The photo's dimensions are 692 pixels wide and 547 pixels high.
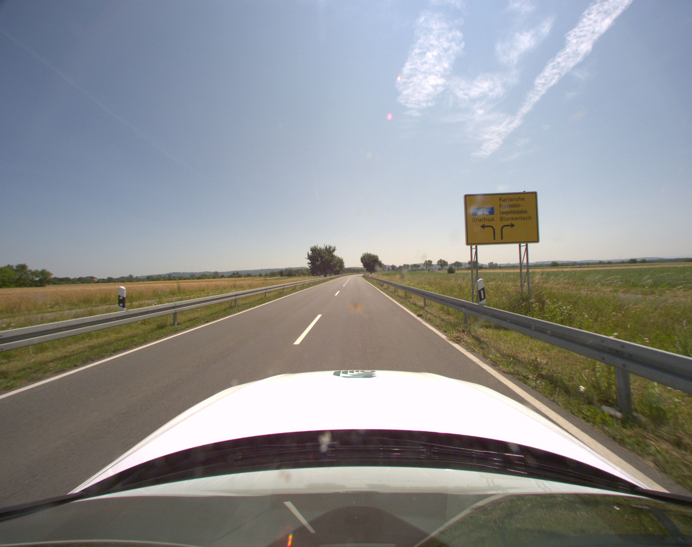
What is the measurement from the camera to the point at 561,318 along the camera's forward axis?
6093 millimetres

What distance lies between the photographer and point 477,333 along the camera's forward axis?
5862 millimetres

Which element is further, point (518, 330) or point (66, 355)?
point (66, 355)

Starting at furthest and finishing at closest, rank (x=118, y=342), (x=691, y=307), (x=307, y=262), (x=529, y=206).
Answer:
(x=307, y=262) > (x=529, y=206) > (x=118, y=342) > (x=691, y=307)

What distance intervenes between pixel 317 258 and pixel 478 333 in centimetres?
6639

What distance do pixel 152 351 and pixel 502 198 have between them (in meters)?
10.8

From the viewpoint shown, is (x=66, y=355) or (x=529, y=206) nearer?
(x=66, y=355)

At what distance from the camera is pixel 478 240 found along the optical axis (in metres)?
8.95

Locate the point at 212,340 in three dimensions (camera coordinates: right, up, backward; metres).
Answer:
(-3.20, -1.58, -6.02)

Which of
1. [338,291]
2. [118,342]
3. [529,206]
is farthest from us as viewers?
[338,291]

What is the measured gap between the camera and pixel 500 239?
8.92 metres

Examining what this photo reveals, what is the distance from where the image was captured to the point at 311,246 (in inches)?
2873

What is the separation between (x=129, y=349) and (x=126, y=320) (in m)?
0.81

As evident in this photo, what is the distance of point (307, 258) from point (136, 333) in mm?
68086

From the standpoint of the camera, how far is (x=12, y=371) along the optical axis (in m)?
4.13

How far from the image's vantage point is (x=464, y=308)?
653 cm

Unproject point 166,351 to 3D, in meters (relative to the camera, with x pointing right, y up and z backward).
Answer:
(-3.79, -1.60, -5.32)

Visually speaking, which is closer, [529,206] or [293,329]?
[293,329]

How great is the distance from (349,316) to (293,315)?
6.77 feet

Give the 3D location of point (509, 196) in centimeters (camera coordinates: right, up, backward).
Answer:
(547, 257, -893)

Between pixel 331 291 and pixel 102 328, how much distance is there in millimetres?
15443

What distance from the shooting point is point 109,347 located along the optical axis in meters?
5.45

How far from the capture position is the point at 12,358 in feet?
17.3
